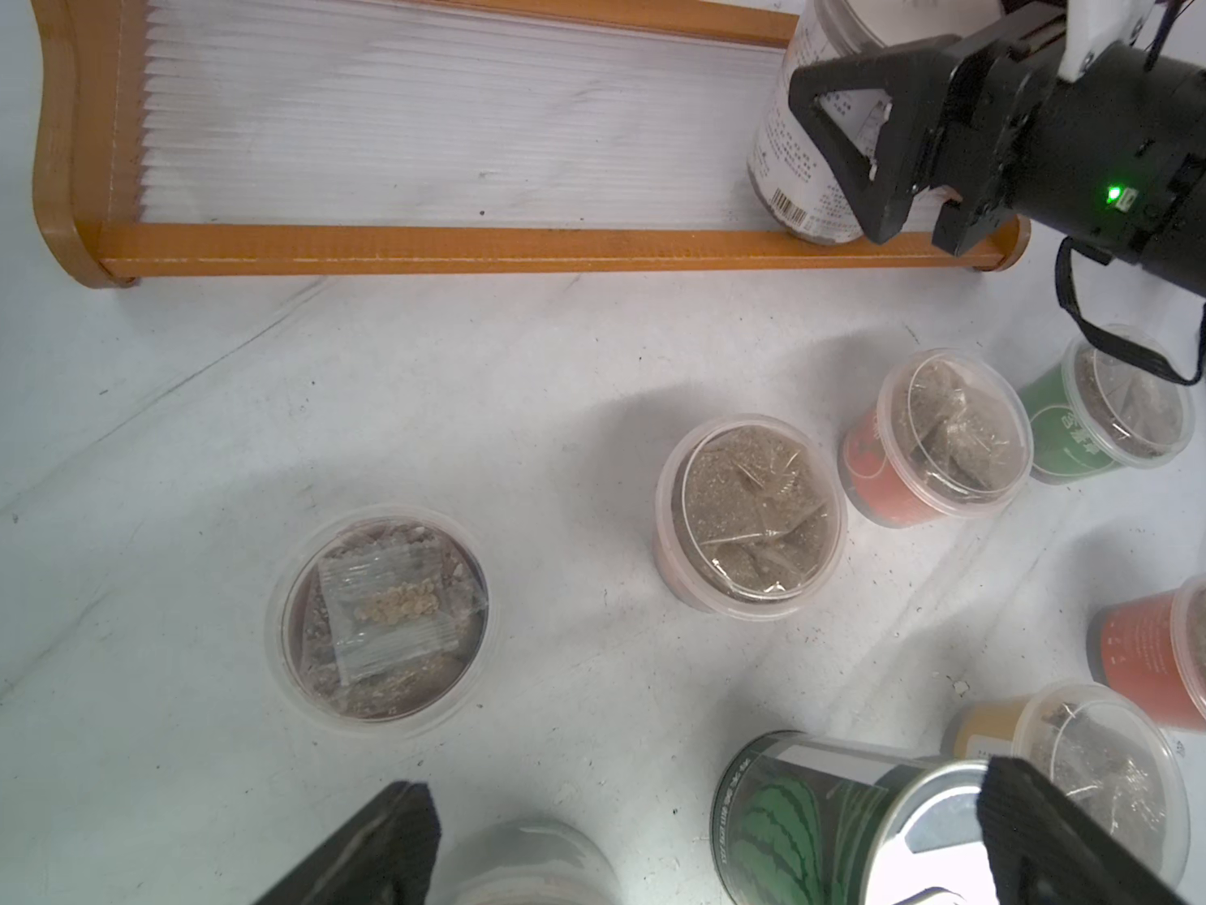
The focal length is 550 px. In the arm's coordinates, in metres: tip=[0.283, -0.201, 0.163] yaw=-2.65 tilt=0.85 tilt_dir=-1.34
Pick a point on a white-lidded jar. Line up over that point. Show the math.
White-lidded jar: at (791, 184)
Where the gripper would land: (566, 739)
Error right in the image: about 0.096 m
Error up in the image: about 0.253 m
Image right, in the arm's axes = (cos(yaw), sin(yaw)) = (cos(-2.65), sin(-2.65)) = (-0.882, -0.472)
Image up, in the arm's axes = (-sin(yaw), cos(yaw)) = (0.472, -0.882)
Move = error right * image right + error up * image up = 0.096 * (-0.882, -0.472) + 0.253 * (0.472, -0.882) = (0.035, -0.268) m
Target = tip + move = (0.283, -0.201) + (0.035, -0.268) = (0.318, -0.469) m
Length of the move = sqrt(0.035^2 + (-0.268)^2) = 0.270 m
Lined up to begin with (within 0.02 m)? 0.270 >= 0.02, so no
